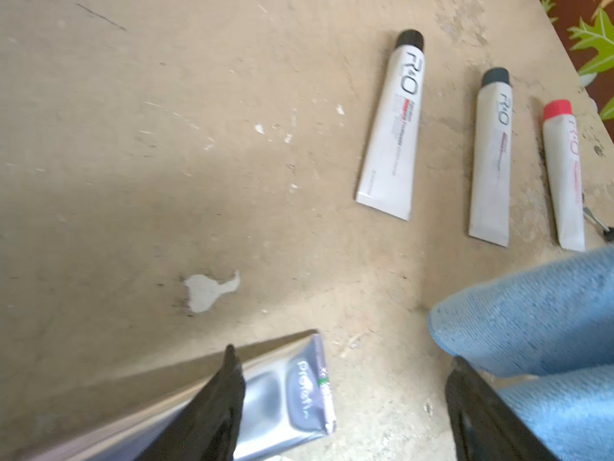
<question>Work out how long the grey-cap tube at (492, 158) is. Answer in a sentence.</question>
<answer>It measures roughly 17.2 cm.</answer>
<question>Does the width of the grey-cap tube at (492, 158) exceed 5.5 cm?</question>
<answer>no</answer>
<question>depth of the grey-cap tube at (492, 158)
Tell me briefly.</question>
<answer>Approximately 27.8 cm.</answer>
